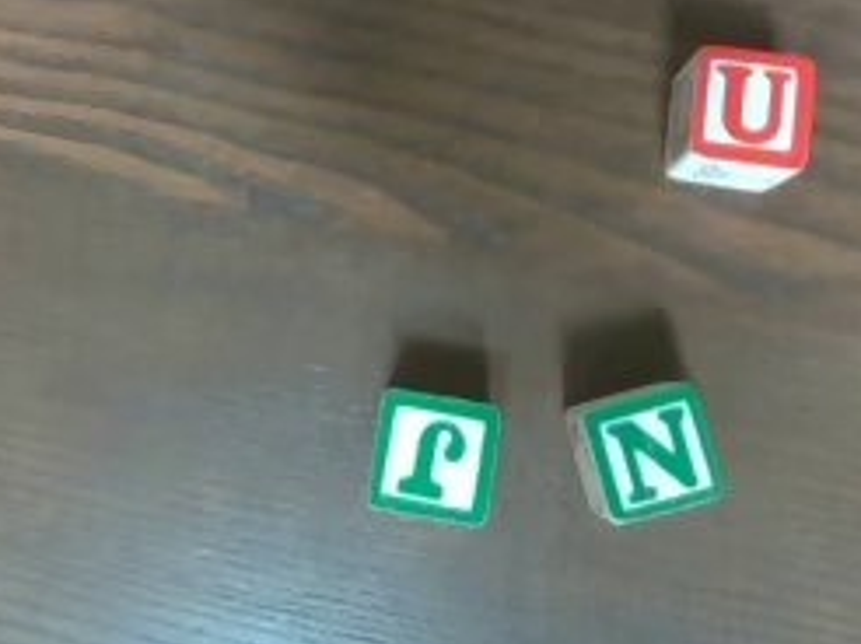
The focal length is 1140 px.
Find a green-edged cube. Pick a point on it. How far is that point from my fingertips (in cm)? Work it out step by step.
Where the fingertips would meet: pixel (311, 614), depth ~ 9.5 cm
Green-edged cube: pixel (435, 460), depth ~ 28.6 cm
Forward = object depth - fingertip depth = 28.6 - 9.5 = 19.1 cm
Right of the fingertips ~ 2.9 cm
Down from the fingertips ~ 2.9 cm
Distance = sqrt(forward**2 + right**2 + down**2) = sqrt(19.1**2 + 2.9**2 + 2.9**2) = 19.5 cm
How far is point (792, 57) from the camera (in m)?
0.297
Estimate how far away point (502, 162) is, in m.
0.329
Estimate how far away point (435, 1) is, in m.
0.338
